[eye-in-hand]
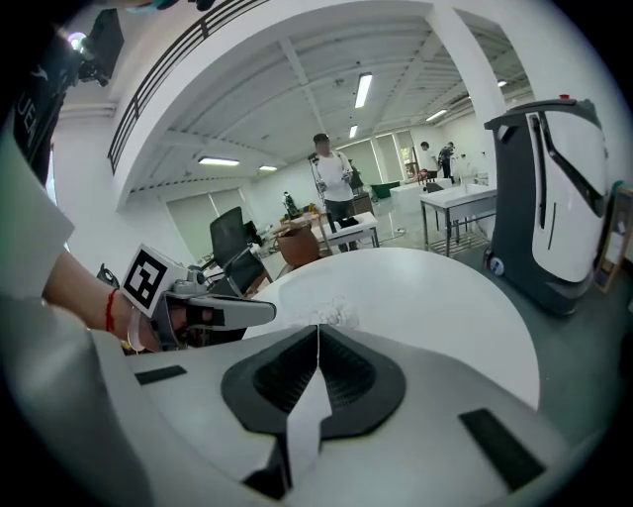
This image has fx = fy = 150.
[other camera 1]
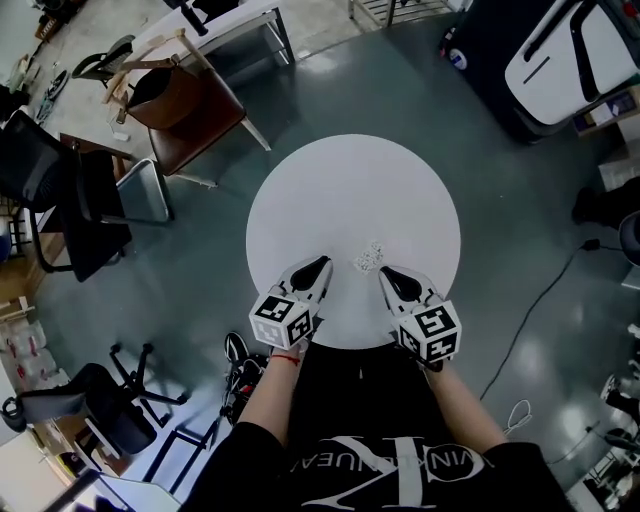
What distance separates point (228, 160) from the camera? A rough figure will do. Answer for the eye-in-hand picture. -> 2.7 m
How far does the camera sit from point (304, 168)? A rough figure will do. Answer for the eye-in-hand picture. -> 5.0 m
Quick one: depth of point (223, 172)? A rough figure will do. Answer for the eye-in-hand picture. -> 3.8 m
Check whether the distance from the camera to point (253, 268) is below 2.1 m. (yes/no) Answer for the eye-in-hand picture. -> yes
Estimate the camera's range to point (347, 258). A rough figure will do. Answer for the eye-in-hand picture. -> 0.4 m
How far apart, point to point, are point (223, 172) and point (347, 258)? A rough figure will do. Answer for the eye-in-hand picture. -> 5.2 m
